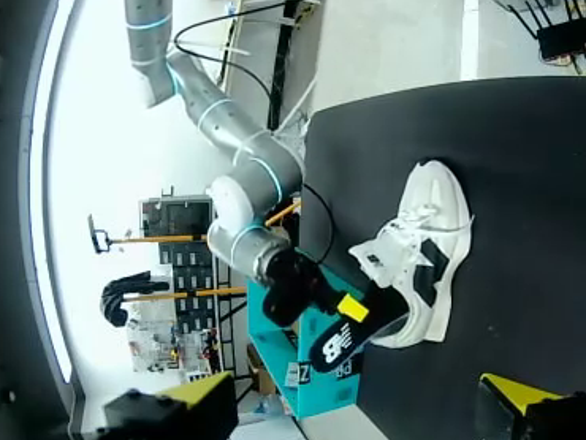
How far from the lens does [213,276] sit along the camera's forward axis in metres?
3.027

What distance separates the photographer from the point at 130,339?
3210mm

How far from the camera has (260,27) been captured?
3188 millimetres

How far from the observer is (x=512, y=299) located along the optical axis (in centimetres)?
35.2

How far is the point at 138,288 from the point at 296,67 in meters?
2.527

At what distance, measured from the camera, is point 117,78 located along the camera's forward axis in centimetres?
276.8

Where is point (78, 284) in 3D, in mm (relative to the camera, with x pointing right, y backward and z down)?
(-2298, -2945, 569)

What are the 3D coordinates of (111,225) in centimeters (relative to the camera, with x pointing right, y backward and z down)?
(-182.8, -299.6, -0.1)

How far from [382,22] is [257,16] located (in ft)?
5.927

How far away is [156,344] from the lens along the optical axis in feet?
10.894

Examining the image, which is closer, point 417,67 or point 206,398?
point 206,398

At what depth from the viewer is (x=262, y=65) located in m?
3.286

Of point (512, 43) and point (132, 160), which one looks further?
point (132, 160)

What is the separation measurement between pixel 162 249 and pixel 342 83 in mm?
2089

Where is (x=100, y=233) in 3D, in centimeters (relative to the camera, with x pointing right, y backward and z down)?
(-150.6, -228.5, 5.3)

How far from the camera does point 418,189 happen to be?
0.448 meters

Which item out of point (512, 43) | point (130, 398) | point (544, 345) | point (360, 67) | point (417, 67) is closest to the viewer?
point (130, 398)

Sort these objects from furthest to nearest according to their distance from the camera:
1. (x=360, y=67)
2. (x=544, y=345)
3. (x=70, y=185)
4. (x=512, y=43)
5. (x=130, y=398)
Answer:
(x=70, y=185) > (x=360, y=67) > (x=512, y=43) > (x=544, y=345) > (x=130, y=398)

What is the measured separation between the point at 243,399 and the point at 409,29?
12.690 feet

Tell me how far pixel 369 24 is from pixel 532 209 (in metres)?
2.160

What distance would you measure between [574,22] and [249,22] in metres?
3.197

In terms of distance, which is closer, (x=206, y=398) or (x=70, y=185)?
(x=206, y=398)

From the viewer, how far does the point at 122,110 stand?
285.5 centimetres
